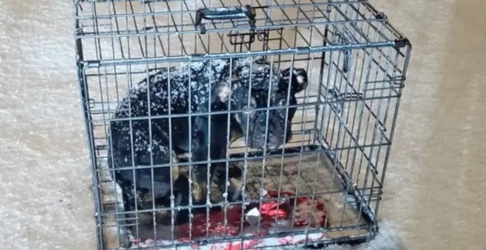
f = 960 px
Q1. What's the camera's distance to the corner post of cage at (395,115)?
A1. 254 centimeters

